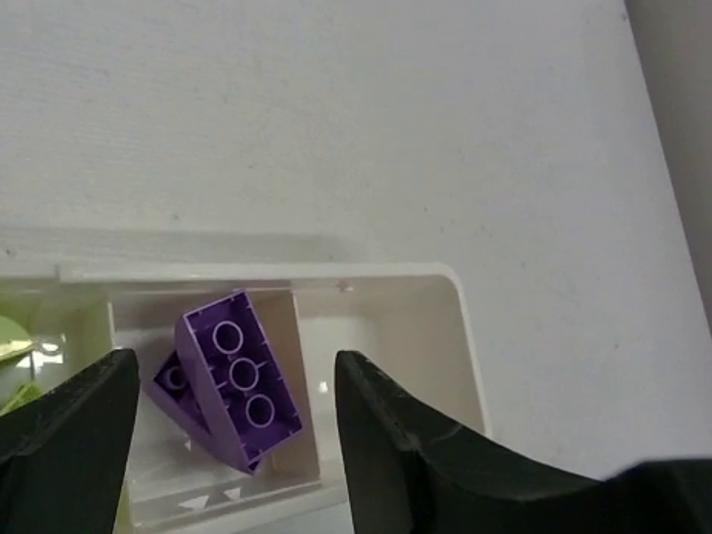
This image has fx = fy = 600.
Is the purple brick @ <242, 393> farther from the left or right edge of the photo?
Right
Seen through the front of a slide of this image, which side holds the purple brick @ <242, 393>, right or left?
Left
